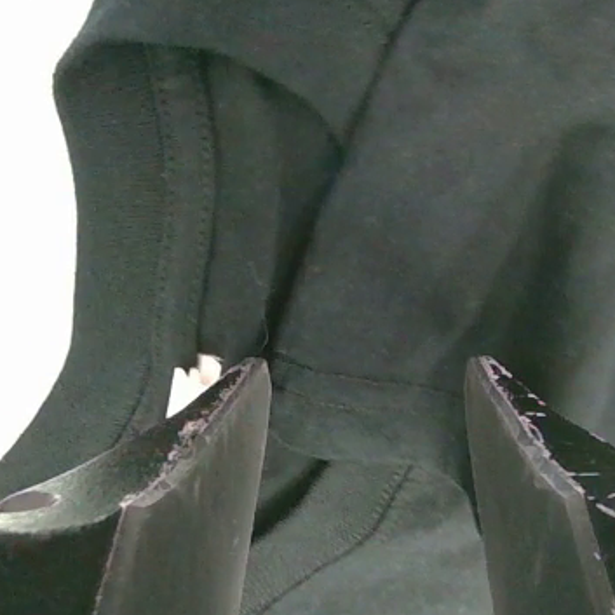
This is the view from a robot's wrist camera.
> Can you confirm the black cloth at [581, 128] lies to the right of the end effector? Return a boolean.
true
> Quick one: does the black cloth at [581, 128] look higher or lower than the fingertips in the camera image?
higher
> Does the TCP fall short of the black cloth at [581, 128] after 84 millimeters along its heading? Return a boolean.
false
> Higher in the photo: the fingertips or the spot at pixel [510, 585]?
the fingertips
